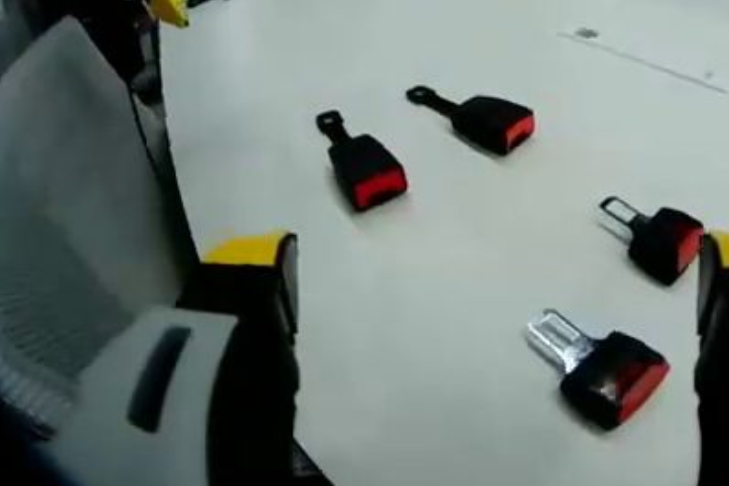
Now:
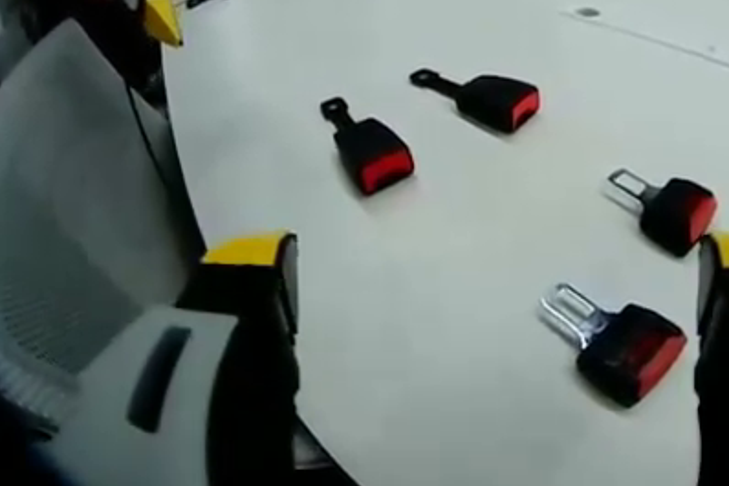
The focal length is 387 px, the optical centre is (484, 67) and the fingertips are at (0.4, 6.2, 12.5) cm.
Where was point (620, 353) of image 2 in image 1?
[603, 378]
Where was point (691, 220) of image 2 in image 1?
[680, 250]
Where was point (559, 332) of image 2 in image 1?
[545, 357]
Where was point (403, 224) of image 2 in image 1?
[396, 243]
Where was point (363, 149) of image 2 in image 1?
[357, 165]
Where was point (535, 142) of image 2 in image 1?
[528, 165]
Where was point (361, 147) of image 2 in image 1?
[355, 163]
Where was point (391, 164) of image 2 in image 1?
[384, 182]
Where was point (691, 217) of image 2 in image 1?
[680, 246]
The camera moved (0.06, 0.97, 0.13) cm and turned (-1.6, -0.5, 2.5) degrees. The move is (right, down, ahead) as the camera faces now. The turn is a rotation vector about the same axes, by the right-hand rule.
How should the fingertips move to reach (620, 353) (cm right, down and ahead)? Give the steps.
Match in image 1: (603, 378)
Lens distortion: too large to triangulate
Estimated depth ≈ 14.6 cm
Right of the camera ≈ 6.8 cm
Down from the camera ≈ 14.4 cm
From the fingertips = (right, down, depth) - fingertips = (6.8, 14.4, 14.6) - (0.4, 6.2, 12.5) = (6.4, 8.2, 2.1) cm
Would closing now pinch that exact spot? no
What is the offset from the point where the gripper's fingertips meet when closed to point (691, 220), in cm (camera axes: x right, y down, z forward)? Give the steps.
Match in image 1: (680, 250)
Lens distortion: too large to triangulate
Estimated depth ≈ 21.6 cm
Right of the camera ≈ 13.8 cm
Down from the camera ≈ 10.2 cm
From the fingertips = (right, down, depth) - fingertips = (13.8, 10.2, 21.6) - (0.4, 6.2, 12.5) = (13.4, 4.0, 9.1) cm
Would closing now pinch that exact spot? no
